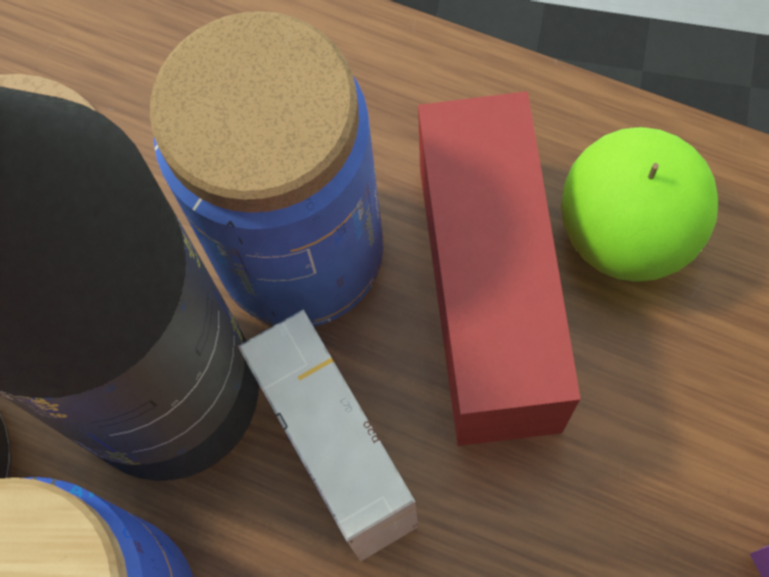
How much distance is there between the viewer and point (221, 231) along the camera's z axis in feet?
1.26

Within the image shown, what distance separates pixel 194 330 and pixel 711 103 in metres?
0.27

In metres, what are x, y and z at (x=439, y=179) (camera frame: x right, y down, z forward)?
(0.021, -0.041, 0.442)

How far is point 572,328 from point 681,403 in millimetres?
53

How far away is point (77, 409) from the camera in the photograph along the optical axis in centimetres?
34.6

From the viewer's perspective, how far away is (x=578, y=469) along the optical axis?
469 millimetres

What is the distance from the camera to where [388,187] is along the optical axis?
50.9 centimetres

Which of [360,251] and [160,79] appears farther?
[360,251]

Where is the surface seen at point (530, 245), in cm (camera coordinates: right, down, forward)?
(5.3, -1.6, 43.3)

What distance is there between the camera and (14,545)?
0.35 meters

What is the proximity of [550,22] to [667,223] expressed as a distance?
13.5 cm

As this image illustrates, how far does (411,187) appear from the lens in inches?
20.03

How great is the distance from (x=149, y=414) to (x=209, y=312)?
0.124 ft

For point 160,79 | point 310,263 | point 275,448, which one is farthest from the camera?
point 275,448

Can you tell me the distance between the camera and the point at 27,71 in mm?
534

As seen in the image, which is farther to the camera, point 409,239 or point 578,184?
point 409,239

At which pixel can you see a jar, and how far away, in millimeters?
(272, 163), 362 millimeters

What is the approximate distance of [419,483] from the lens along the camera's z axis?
0.47 meters
